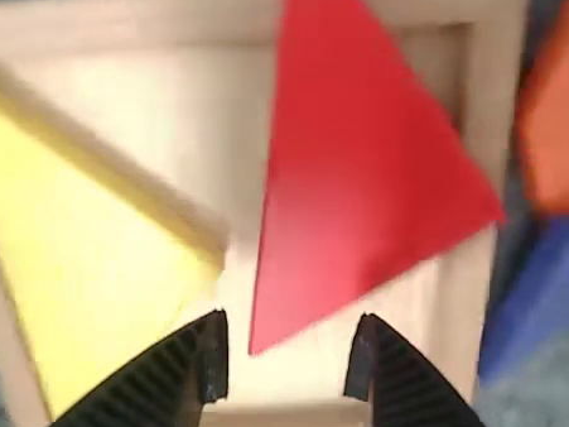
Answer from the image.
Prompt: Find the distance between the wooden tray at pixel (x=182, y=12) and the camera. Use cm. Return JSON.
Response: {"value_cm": 10.8}

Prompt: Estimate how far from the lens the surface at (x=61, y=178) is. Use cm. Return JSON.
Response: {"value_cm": 12.3}

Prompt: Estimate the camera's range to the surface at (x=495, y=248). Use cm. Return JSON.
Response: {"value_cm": 14.1}

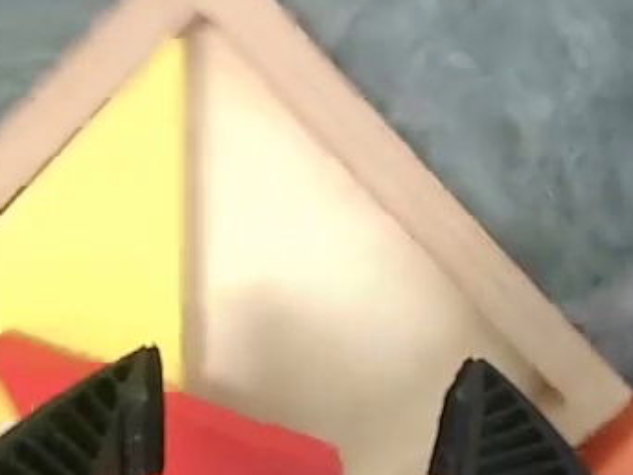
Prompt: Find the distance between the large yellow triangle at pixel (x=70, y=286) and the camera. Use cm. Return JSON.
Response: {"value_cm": 14.7}

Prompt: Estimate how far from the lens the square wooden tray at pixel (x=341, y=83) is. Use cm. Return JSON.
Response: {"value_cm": 14.6}

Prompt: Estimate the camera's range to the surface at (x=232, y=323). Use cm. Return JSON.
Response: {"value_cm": 16.0}

